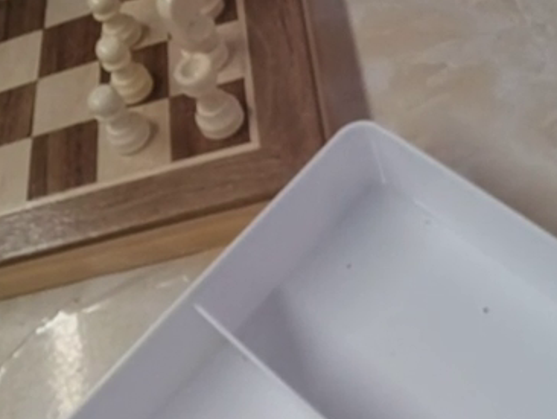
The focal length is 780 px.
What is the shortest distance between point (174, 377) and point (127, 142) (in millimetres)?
87

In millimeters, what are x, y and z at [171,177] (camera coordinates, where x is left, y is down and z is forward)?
(38, -11, 273)

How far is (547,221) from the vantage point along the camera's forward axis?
0.828 feet

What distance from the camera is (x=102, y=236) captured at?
0.27m

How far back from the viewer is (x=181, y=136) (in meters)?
0.28

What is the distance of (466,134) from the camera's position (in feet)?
0.91

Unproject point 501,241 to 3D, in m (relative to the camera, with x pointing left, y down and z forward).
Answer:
(-0.070, 0.010, 0.237)

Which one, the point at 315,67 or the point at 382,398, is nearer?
the point at 382,398

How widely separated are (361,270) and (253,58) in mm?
91

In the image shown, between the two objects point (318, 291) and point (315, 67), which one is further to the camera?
point (315, 67)

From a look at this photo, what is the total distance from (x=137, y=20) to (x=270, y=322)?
139 millimetres

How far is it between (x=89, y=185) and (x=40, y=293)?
0.05 meters

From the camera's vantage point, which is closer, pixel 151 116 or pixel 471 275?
pixel 471 275

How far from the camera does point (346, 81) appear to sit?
0.30 metres

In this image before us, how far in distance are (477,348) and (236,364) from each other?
0.259 ft

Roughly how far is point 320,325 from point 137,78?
0.381 feet

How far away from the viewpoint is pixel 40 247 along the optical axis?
0.28 metres

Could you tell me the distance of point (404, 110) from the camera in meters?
0.29

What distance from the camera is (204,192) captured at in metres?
0.27

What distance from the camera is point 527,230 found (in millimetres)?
217

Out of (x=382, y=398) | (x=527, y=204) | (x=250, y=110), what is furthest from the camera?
(x=250, y=110)

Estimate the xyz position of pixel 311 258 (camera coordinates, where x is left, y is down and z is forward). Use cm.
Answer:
(-1.1, 1.7, 26.8)

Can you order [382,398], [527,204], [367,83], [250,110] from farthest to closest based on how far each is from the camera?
[367,83] > [250,110] > [527,204] > [382,398]
